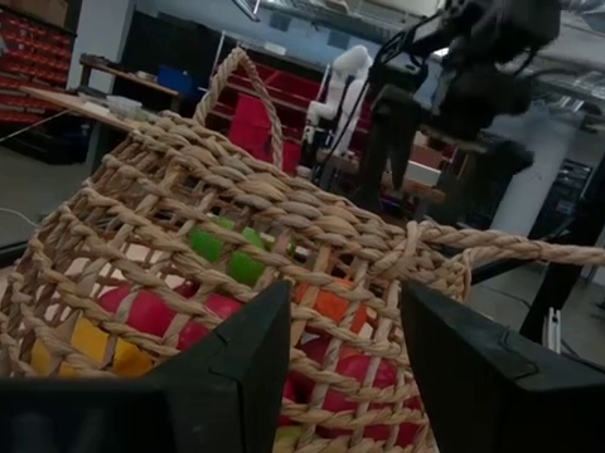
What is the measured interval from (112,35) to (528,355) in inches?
191.50

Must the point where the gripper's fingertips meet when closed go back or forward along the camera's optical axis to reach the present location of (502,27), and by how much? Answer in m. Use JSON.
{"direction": "forward", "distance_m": 0.283}

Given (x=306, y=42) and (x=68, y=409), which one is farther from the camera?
(x=306, y=42)

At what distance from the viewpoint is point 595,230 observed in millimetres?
623

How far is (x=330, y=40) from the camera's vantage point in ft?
14.353

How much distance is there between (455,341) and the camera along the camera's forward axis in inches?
2.92

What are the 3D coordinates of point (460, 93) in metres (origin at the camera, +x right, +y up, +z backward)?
(0.163, 0.137, -0.414)

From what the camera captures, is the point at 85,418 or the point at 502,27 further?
the point at 502,27

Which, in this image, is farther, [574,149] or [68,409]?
[574,149]

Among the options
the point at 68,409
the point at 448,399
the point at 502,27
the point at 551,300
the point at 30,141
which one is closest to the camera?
the point at 68,409

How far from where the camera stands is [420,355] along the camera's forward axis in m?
0.090

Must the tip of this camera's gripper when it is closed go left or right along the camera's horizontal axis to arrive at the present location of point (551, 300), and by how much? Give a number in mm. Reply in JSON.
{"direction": "right", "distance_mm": 406}

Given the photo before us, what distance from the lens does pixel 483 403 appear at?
0.216 feet

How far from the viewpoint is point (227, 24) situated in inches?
169.59

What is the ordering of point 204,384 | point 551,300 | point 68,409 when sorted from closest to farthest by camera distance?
point 68,409 → point 204,384 → point 551,300

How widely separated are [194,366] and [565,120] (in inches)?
191.30

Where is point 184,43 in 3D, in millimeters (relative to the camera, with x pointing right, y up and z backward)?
(-1190, 1855, -4162)

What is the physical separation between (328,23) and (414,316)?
4.768 meters

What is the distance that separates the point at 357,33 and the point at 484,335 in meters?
4.791

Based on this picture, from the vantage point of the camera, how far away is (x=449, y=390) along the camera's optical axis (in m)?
0.077

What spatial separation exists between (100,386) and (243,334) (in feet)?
0.127

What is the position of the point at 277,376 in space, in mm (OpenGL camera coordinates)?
(-5, -31, -82)

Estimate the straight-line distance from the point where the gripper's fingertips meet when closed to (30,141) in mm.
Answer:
4081

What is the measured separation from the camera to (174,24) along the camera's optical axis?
4165mm

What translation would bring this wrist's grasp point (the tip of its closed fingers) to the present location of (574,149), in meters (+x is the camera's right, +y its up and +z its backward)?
(2.725, 0.801, -3.896)

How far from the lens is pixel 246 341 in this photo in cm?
7.0

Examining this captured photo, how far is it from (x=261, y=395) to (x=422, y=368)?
4.0cm
